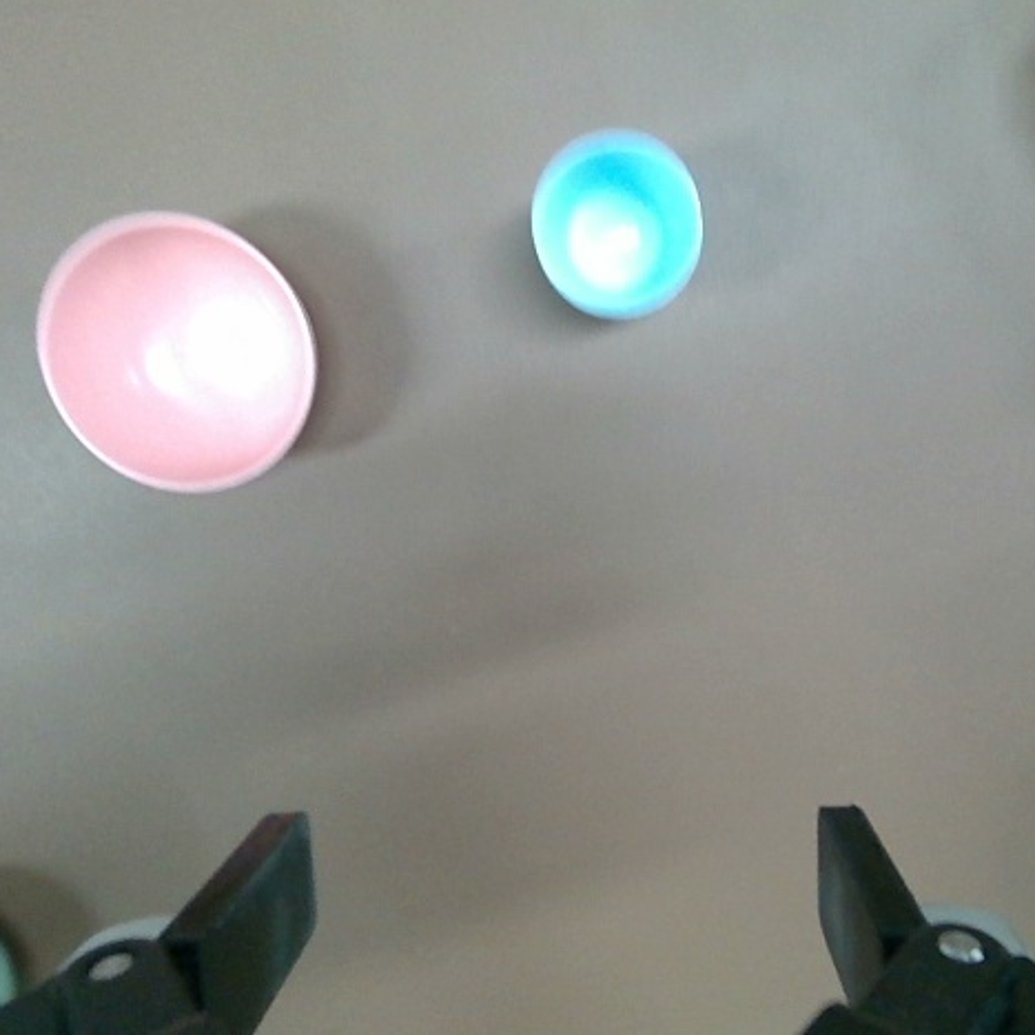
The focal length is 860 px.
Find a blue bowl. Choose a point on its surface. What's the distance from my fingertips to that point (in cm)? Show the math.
Where the fingertips would meet: at (569, 818), depth ≈ 16.4 cm
Blue bowl: at (617, 231), depth ≈ 46.7 cm
Forward = object depth - fingertip depth = 46.7 - 16.4 = 30.3 cm
Right of the fingertips ≈ 0.6 cm
Down from the fingertips ≈ -21.0 cm
Distance = √(forward² + right² + down²) = √(30.3² + 0.6² + (-21.0)²) = 36.9 cm
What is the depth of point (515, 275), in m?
0.472
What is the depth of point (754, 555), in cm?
50.9
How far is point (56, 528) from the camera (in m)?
0.498
